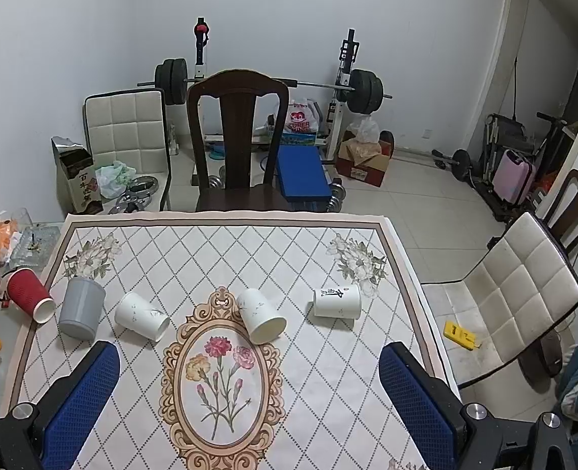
Does the dark wooden chair @ x=237, y=139 lie beyond 300 centimetres of the camera? True or false?
false
Estimate the distance between the camera and the red paper cup @ x=29, y=294. Spell it out.
forty-six centimetres
How far is point x=51, y=398 from where the picture was taken? Spell it out.
six centimetres
Can you tell how far the grey cup @ x=81, y=307 is from the camera? Spell it out.
forty-seven centimetres
distance camera point x=178, y=292
Spell it out.
sixty-one centimetres
What is the distance between the camera and point x=103, y=212? Spell it out.
one hundred seventeen centimetres
Which sits closer to the camera, point x=193, y=1 or point x=145, y=178, in this frame?
point x=145, y=178
